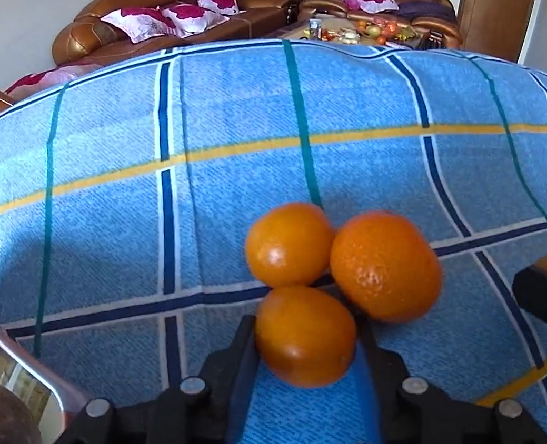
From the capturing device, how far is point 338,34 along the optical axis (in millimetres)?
1477

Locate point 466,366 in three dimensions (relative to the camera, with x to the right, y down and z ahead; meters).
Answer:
(0.079, 0.059, 0.106)

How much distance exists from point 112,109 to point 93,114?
1.4 cm

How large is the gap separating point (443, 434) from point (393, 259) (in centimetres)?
6.2

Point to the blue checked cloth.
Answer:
[103,211]

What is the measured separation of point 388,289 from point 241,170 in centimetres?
10.1

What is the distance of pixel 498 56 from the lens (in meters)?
2.870

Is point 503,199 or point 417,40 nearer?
point 503,199

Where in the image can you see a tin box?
[6,358]

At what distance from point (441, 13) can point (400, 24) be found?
636mm

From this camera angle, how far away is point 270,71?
0.594ft

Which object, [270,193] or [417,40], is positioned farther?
[417,40]

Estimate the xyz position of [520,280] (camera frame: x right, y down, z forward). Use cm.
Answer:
(9.8, 2.2, 9.9)

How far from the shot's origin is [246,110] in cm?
17.4

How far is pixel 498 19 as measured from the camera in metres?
2.548

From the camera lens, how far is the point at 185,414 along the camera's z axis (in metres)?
0.065

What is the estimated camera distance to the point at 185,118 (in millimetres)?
172

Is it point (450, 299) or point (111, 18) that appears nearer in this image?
point (450, 299)

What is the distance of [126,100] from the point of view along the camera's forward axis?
0.567 ft
